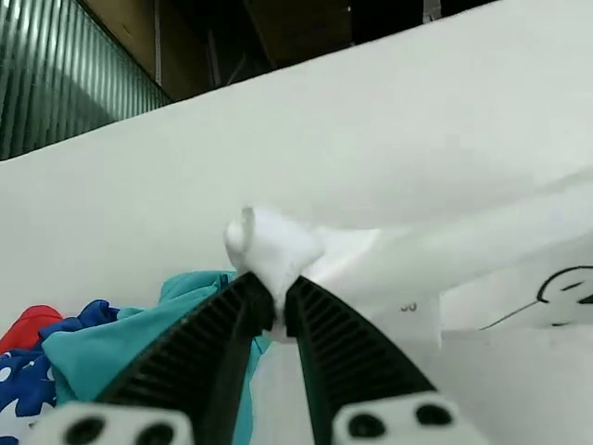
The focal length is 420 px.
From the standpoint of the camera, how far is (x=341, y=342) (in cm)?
9.8

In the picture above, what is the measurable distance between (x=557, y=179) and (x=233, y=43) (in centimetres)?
145.5

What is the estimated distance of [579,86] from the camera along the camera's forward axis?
0.393 m

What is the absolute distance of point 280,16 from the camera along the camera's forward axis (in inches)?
48.87

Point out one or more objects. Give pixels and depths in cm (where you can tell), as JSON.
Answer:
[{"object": "teal shirt", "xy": [120, 348], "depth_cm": 34.6}, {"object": "white shirt", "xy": [271, 245]}]

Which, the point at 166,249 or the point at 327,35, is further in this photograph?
the point at 327,35

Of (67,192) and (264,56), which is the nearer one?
(67,192)

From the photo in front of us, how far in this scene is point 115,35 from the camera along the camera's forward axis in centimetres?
106.4

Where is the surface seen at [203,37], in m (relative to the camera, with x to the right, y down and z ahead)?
(-0.354, -0.707, 1.609)

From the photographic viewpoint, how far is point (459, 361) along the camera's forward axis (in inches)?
13.01

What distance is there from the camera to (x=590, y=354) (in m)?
0.312

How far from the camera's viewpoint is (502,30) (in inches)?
17.26

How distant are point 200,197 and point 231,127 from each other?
3.57 inches

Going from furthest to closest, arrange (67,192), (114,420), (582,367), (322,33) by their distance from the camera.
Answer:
1. (322,33)
2. (67,192)
3. (582,367)
4. (114,420)

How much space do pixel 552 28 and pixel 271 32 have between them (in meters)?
1.007

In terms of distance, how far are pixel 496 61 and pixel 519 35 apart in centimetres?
3.9

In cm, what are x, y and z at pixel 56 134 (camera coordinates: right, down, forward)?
(-45.7, -16.7, 80.4)

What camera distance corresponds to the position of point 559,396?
0.307 metres
